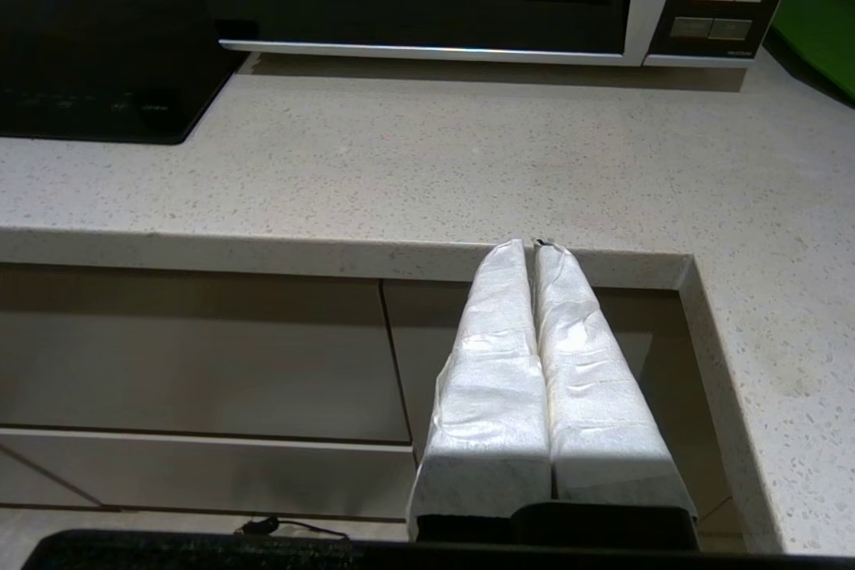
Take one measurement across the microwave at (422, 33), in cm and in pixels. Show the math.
Real size ≈ 47.4 cm
Edge pixels: (218, 33), (765, 33)
Size in pixels = 765 - 218 = 547 px
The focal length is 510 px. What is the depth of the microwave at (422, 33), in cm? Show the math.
Distance from the camera = focal length · real size / size in pixels = 510 · 47.4 / 547 = 44.2 cm
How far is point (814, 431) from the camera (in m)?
0.26
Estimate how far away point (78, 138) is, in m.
0.42
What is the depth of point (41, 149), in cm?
41.8
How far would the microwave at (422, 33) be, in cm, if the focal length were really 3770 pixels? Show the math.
Distance from the camera = focal length · real size / size in pixels = 3770 · 47.4 / 547 = 326.7 cm
